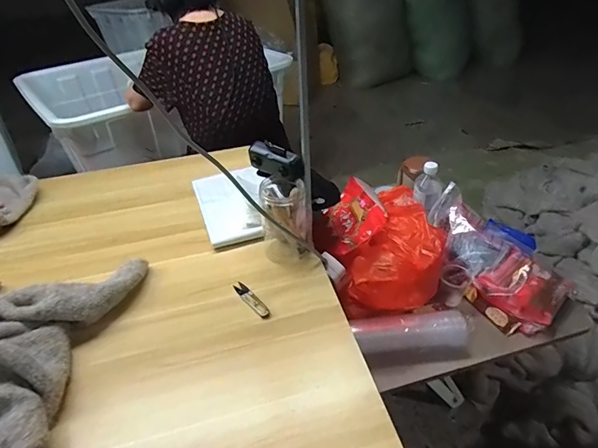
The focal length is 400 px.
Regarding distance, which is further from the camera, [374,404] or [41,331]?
[41,331]

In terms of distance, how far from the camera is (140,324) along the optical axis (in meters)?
0.667

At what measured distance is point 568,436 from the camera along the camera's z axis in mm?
995

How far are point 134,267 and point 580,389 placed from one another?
1165mm

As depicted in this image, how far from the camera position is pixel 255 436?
0.514 metres

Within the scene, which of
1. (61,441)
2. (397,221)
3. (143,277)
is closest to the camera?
(61,441)

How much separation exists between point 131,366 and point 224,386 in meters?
0.149

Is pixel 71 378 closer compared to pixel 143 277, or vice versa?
pixel 71 378

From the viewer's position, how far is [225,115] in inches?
45.72

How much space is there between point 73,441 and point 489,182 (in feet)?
6.975

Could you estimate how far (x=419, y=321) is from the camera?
2.541 ft

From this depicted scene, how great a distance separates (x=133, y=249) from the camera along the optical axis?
0.832m

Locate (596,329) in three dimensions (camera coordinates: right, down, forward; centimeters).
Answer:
(85.5, 30.3, 112.1)

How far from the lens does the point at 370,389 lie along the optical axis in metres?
0.548

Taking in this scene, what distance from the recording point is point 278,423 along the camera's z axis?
20.66 inches

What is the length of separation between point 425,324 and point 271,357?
0.329m

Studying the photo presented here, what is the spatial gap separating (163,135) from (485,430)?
1.443 meters

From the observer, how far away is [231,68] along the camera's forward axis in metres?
1.153

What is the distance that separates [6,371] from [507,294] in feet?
2.861

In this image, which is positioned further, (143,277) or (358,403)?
(143,277)

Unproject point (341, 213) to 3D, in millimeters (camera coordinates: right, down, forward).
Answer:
(102, -25, 953)

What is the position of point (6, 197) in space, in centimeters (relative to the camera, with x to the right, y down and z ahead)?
(-71.1, -6.3, 99.2)

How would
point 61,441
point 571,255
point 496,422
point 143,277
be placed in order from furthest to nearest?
1. point 571,255
2. point 496,422
3. point 143,277
4. point 61,441
